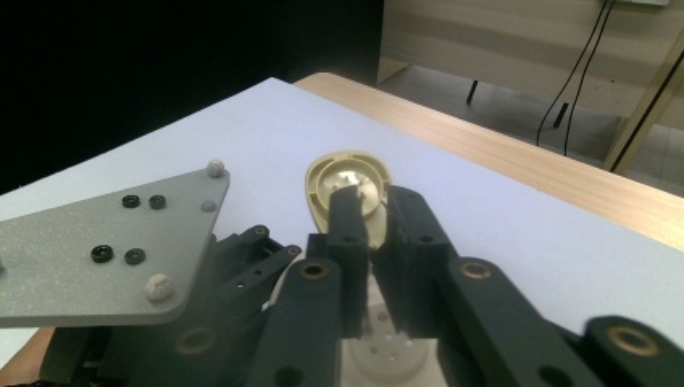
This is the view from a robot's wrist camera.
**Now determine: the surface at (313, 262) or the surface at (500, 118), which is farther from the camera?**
I'd go with the surface at (500, 118).

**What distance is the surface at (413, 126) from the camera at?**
Roughly 45.4 centimetres.

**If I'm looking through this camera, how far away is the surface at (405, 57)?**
153.1 centimetres from the camera.

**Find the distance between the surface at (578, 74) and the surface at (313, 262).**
Straight line: 141.7 centimetres.

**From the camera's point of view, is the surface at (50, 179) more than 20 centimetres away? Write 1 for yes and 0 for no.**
1

